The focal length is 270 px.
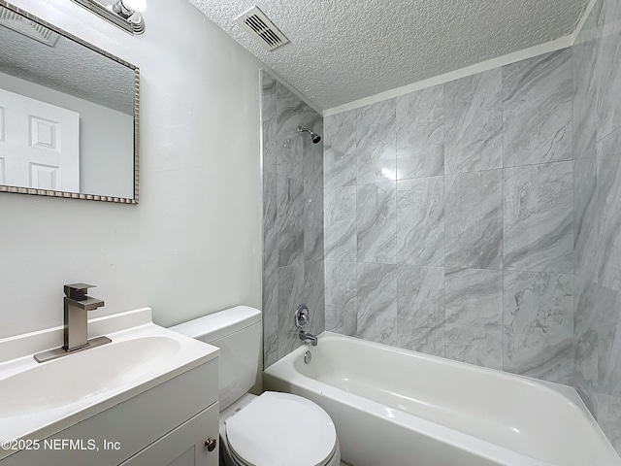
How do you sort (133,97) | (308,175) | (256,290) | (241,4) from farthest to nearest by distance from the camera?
(308,175)
(256,290)
(241,4)
(133,97)

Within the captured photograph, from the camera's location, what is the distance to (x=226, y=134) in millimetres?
1472

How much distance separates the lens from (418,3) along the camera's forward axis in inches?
50.1

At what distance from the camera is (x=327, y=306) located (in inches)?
93.0

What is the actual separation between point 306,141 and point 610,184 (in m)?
1.68

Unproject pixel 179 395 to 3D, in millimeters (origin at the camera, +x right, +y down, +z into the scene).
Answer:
(-367, 454, 766)

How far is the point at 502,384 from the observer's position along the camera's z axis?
65.1 inches

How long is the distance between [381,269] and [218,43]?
1764 mm

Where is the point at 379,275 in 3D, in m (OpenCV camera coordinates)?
(0.53, 0.32, 2.11)

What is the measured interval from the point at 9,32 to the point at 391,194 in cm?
196

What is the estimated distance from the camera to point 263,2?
4.17 feet

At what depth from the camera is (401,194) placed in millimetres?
2004

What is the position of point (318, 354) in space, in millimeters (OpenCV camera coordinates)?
(64, 938, 2111)

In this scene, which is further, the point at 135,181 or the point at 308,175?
the point at 308,175

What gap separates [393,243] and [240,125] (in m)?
1.32

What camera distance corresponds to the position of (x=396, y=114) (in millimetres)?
2025

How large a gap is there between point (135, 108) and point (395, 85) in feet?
5.56

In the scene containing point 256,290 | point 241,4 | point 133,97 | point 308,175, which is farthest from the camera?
point 308,175

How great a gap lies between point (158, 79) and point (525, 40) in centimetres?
192

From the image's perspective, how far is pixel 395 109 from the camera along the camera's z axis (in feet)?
6.66

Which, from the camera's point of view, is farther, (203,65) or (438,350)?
(438,350)

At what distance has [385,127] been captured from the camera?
207 cm

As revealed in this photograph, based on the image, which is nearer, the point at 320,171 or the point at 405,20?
the point at 405,20
